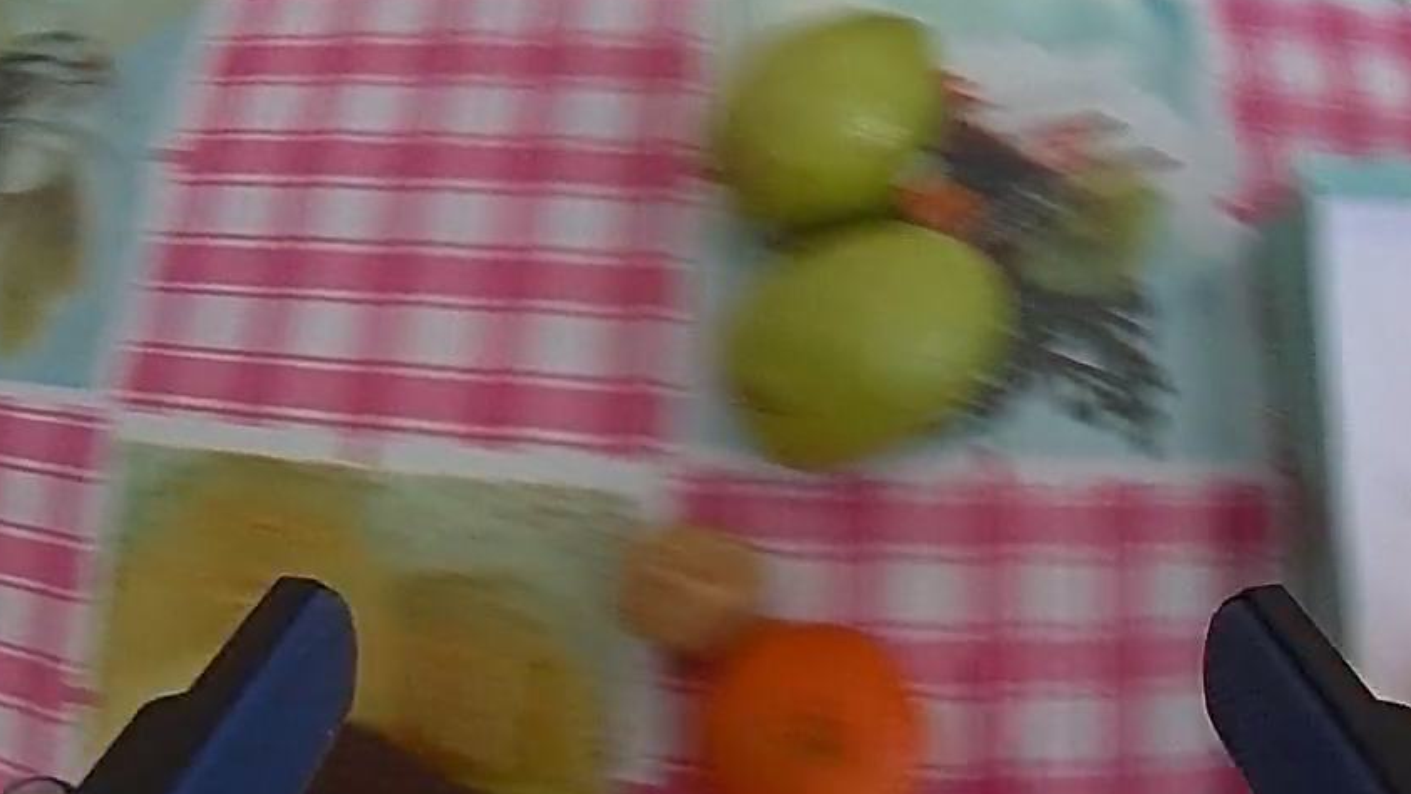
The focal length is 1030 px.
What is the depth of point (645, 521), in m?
0.186
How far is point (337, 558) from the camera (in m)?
0.180
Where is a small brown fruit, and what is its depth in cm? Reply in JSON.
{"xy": [692, 582], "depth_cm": 16.2}
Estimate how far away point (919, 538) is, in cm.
18.7
